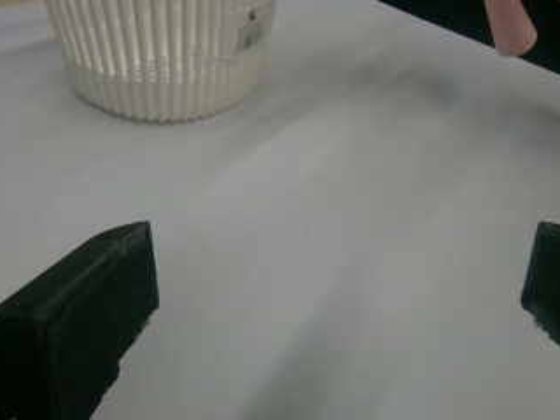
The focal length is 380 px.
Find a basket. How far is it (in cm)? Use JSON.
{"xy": [165, 55], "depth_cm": 22.2}
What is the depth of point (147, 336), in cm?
16.2
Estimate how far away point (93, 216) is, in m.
0.199
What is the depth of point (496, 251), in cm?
24.5
